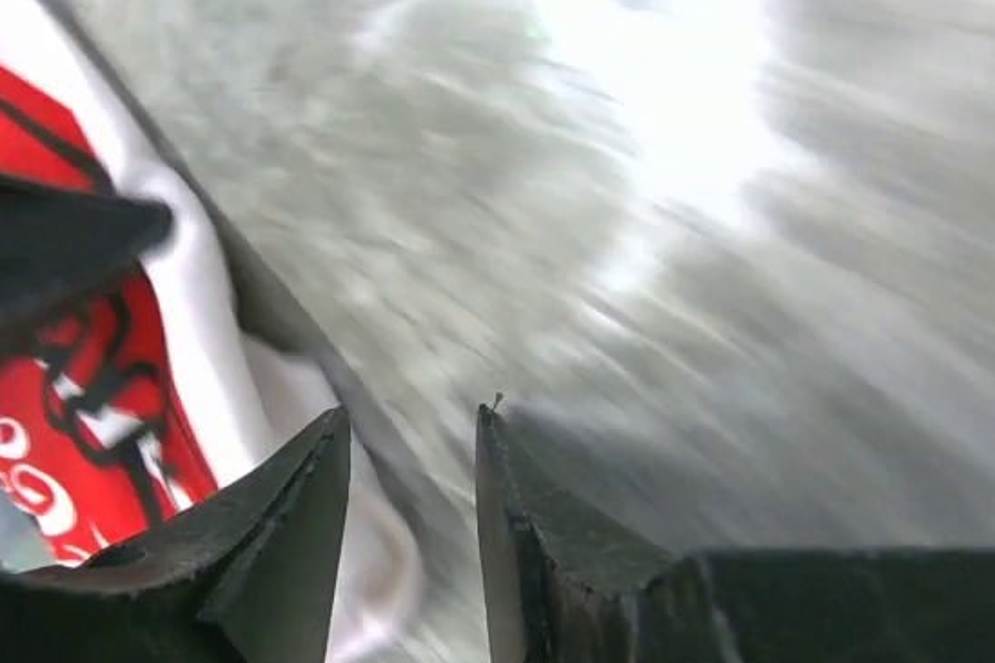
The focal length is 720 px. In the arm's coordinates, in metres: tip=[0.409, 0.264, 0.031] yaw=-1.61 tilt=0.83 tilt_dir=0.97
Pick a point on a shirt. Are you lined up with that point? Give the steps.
Shirt: at (113, 360)
Going straight down, the gripper lands at: (457, 399)
Gap right in the picture ≈ -0.119 m
Gap up in the picture ≈ -0.024 m, ignoring height (the point only appears above the landing spot because of the viewpoint)
Picture right, in the arm's axes = (cos(yaw), sin(yaw)) = (cos(-1.61), sin(-1.61)) = (-0.039, -0.999)
Picture up, in the arm's axes = (-sin(yaw), cos(yaw)) = (0.999, -0.039)
Move = gap right × picture right + gap up × picture up = -0.119 × (-0.039, -0.999) + (-0.024) × (0.999, -0.039) = (-0.019, 0.120) m
New position = tip + move = (0.409, 0.264) + (-0.019, 0.120) = (0.390, 0.384) m
Distance to move = √((-0.019)² + 0.120²) = 0.121 m
Lined up (within 0.02 m)? 0.121 ≥ 0.02, so no
